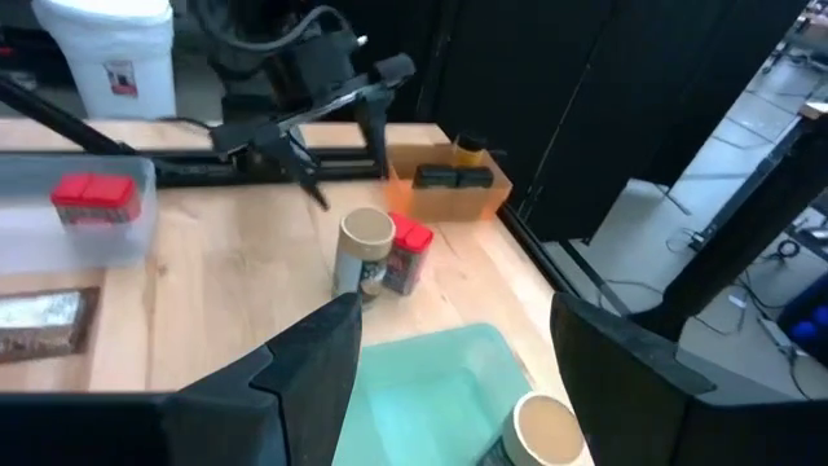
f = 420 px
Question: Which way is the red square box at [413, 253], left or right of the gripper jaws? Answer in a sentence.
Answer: From the hand's current position, the red square box is to the left.

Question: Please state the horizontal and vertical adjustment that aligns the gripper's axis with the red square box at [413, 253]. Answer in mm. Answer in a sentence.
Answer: Aligning the claw with the red square box at [413, 253] in the gripper frame takes 15 mm to the left and 132 mm down.

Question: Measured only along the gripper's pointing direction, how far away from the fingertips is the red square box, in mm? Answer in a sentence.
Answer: The along-axis distance from the fingertips to the red square box works out to 345 mm.

